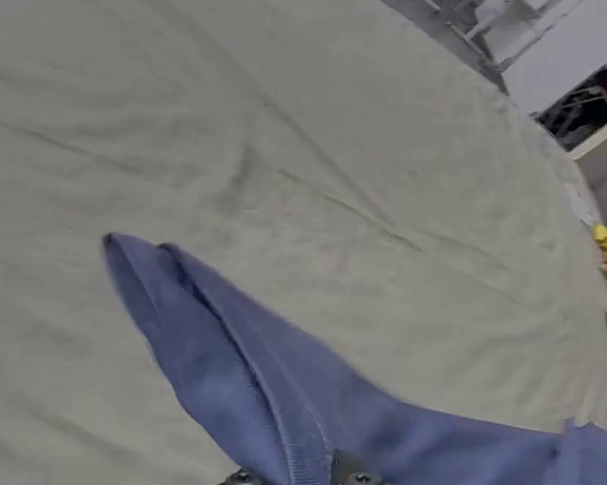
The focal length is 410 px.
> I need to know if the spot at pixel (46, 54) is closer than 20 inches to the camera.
Yes.
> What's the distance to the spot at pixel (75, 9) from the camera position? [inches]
14.2 inches.
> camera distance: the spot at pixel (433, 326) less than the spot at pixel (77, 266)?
No.
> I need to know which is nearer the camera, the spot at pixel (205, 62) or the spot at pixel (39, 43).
The spot at pixel (39, 43).
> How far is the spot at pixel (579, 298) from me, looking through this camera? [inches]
27.1 inches.
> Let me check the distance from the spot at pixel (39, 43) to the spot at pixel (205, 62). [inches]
7.0 inches.
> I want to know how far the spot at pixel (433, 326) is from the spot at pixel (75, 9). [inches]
20.1 inches.
